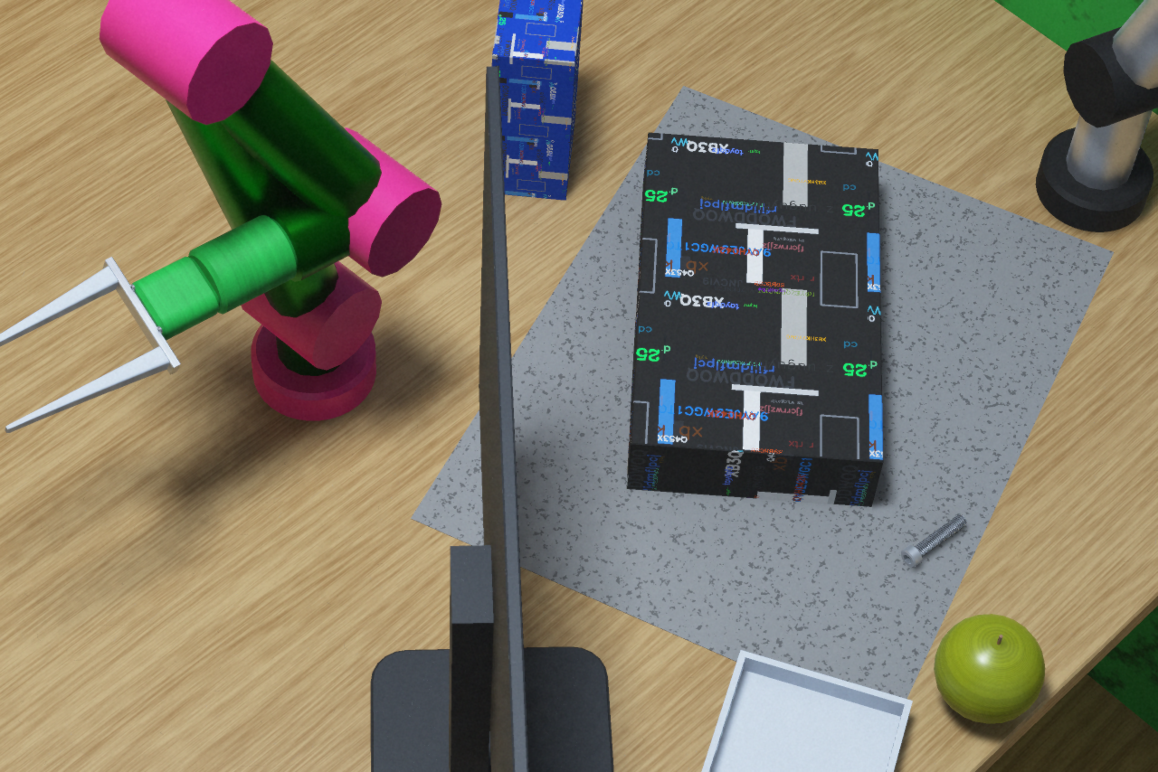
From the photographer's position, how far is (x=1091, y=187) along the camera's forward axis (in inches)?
81.31

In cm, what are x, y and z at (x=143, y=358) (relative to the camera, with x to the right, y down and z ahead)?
(-28.6, -1.8, 165.6)

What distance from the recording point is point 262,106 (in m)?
1.599

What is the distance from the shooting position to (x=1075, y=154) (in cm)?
205.6

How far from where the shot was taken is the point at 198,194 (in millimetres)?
2064

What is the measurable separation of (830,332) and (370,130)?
1.459 ft

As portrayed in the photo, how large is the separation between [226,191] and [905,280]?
24.32 inches

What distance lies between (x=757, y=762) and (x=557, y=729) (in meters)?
0.143

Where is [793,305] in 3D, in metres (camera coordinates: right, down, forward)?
(0.166, -0.063, 1.946)

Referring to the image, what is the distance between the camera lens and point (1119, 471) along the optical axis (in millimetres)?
1945

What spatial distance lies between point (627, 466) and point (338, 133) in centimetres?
39.0

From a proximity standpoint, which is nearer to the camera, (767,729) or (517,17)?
(767,729)

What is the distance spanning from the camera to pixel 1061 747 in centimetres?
270.6

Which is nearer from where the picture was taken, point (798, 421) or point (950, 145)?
point (798, 421)

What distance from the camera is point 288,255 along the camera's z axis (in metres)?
1.699

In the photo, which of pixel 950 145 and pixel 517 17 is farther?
pixel 950 145

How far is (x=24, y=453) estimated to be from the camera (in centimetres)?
190.8
